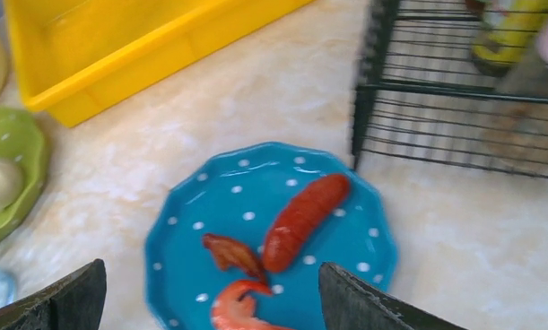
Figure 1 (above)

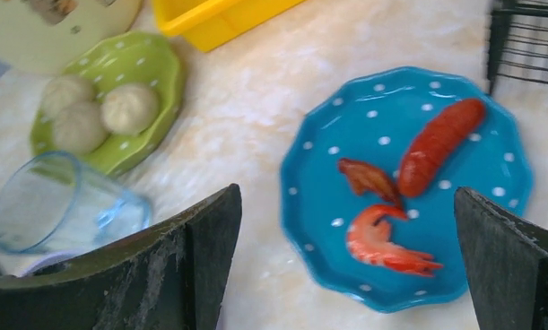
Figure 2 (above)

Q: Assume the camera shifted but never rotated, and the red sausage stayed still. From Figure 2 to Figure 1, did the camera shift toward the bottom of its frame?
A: no
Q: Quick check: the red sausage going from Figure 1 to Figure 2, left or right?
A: right
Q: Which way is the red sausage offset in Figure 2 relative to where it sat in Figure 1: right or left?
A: right
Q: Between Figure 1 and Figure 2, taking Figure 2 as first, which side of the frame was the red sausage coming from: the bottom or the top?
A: the top
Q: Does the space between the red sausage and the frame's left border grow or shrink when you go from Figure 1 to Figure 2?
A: grow
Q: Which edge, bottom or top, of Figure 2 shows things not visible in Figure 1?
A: bottom
